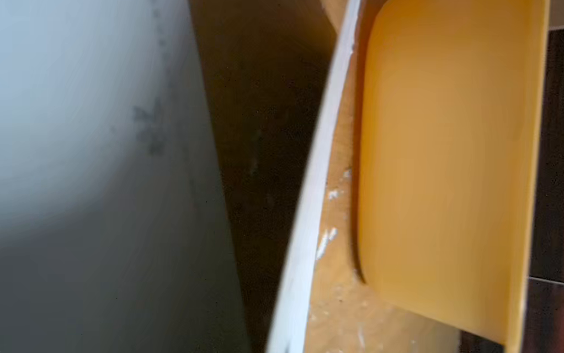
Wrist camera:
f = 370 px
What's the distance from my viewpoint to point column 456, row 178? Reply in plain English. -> The camera is separated from point column 456, row 178 by 0.141 m.
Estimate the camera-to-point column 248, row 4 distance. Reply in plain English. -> Relative to the camera, point column 248, row 4 sits at a depth of 0.093 m.
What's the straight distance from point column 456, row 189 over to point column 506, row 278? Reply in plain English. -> The estimated distance from point column 506, row 278 to point column 456, row 189 is 0.032 m.
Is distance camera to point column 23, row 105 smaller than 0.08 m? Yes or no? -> yes
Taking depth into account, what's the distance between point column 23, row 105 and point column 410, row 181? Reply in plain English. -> The distance separating point column 23, row 105 and point column 410, row 181 is roughly 0.135 m.
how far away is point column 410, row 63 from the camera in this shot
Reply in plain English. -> Looking through the camera, point column 410, row 63 is about 0.151 m away.
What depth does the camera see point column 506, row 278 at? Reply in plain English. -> Along the camera's viewing axis, point column 506, row 278 is 0.132 m out.
